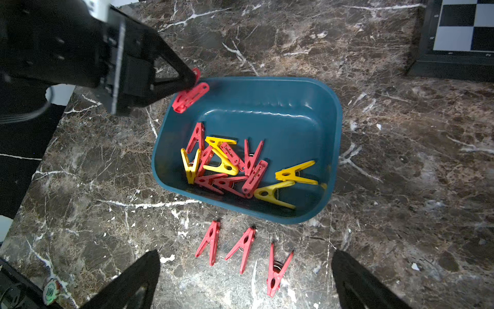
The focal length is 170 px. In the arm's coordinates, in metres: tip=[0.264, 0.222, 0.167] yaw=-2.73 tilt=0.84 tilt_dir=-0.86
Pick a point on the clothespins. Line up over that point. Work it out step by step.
Clothespins: pixel (227, 166)
Spot straight below the gripper: (281, 237)
Error right in the image: about -0.078 m
Error up in the image: about 0.095 m
Image right, in the arm's axes = (cos(yaw), sin(yaw)) = (cos(-2.73), sin(-2.73)) = (-0.916, -0.400)
Image up, in the arm's axes = (-sin(yaw), cos(yaw)) = (0.400, -0.916)
Move = error right * image right + error up * image up = -0.078 * (-0.916, -0.400) + 0.095 * (0.400, -0.916) = (0.109, -0.056) m
Goal = tip + move = (0.264, 0.222) + (0.109, -0.056) = (0.373, 0.166) m
Distance to move = sqrt(0.109^2 + (-0.056)^2) = 0.123 m
Lined up before the move (within 0.02 m)? 0.123 >= 0.02, so no
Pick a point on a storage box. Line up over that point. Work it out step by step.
Storage box: pixel (267, 96)
Spot straight below the gripper: (281, 237)
Error right in the image: about -0.005 m
Error up in the image: about 0.182 m
Image right, in the arm's axes = (cos(yaw), sin(yaw)) = (cos(-2.73), sin(-2.73)) = (-0.916, -0.400)
Image up, in the arm's axes = (-sin(yaw), cos(yaw)) = (0.400, -0.916)
Move = error right * image right + error up * image up = -0.005 * (-0.916, -0.400) + 0.182 * (0.400, -0.916) = (0.077, -0.165) m
Goal = tip + move = (0.264, 0.222) + (0.077, -0.165) = (0.341, 0.057) m
Distance to move = sqrt(0.077^2 + (-0.165)^2) = 0.182 m
Lined up before the move (within 0.02 m)? 0.182 >= 0.02, so no
